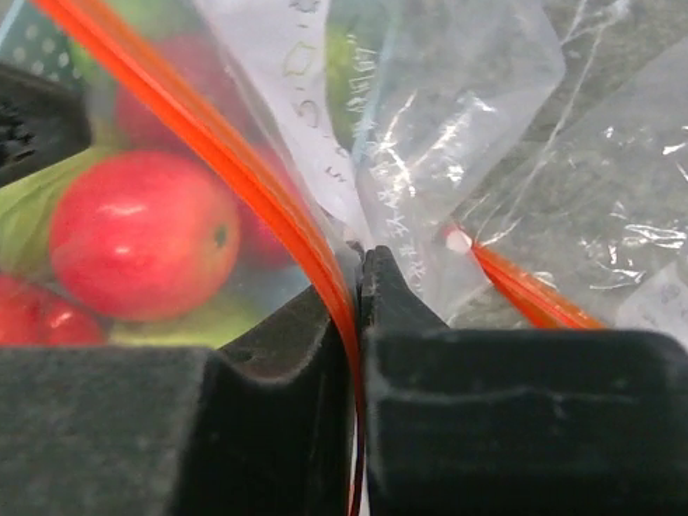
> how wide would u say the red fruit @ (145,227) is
7.9 cm
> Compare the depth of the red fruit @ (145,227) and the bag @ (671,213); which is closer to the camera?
the red fruit
